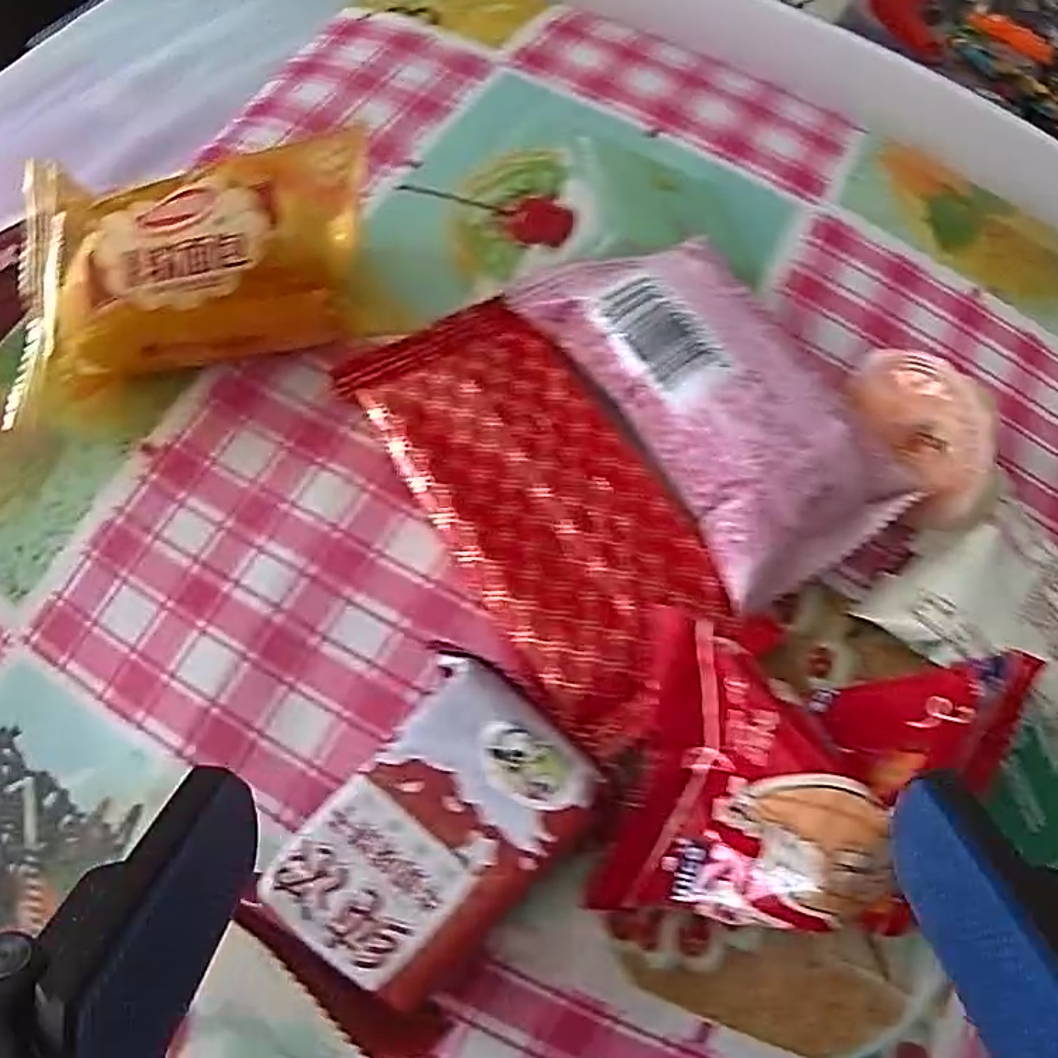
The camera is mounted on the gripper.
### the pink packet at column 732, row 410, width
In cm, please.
4.7 centimetres

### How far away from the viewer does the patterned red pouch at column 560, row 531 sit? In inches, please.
8.1 inches

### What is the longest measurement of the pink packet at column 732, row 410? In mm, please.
96 millimetres

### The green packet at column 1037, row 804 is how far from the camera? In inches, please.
6.8 inches

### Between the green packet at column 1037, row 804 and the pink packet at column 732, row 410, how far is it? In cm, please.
11.9 centimetres

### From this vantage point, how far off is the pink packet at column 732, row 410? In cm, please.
20.0 centimetres

